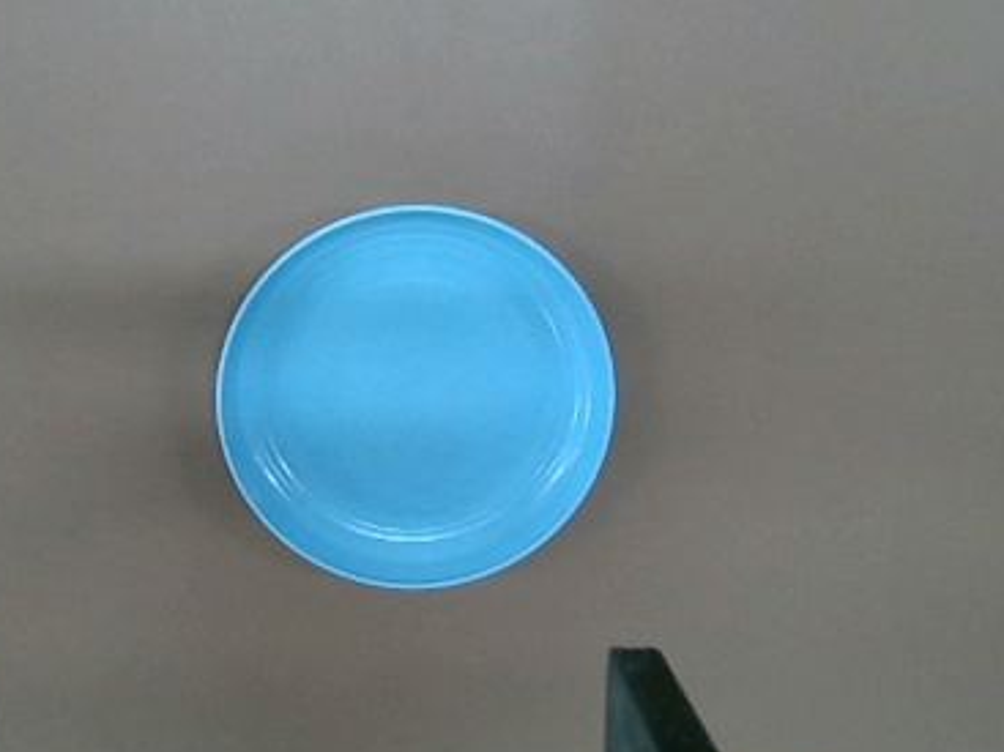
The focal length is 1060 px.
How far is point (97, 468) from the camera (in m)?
0.547
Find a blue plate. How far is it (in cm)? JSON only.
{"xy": [414, 384], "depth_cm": 53.9}
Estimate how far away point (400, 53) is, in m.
0.518
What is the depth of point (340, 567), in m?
0.536
